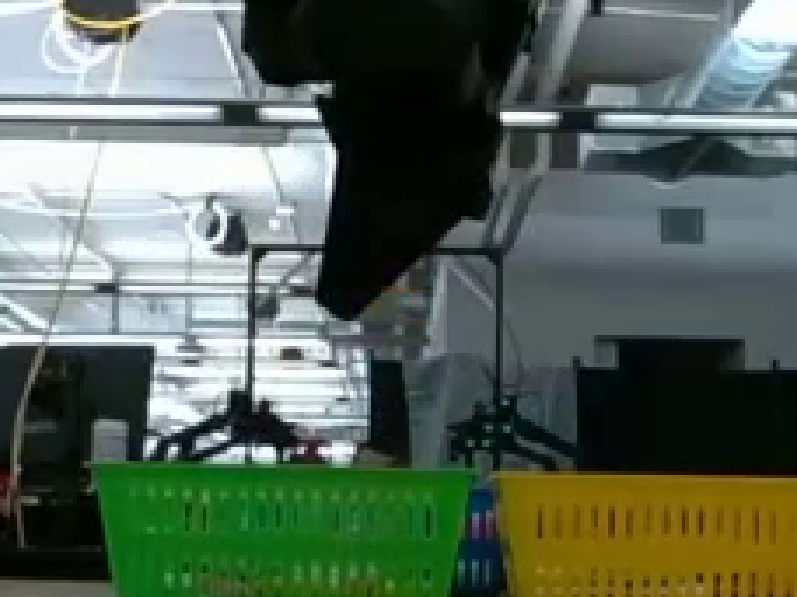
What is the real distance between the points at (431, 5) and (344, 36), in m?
0.030
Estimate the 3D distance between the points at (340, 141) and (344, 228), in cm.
3.3
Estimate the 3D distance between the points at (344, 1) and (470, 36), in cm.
4.3
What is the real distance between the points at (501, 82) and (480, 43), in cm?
8.5
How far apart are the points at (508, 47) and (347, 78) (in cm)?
7.6
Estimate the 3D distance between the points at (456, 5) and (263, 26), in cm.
10.8
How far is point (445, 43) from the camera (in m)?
0.369
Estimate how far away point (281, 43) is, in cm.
46.0
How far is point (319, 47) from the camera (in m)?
0.397
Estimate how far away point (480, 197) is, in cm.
51.5
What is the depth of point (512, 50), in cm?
45.5
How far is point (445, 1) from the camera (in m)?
0.373
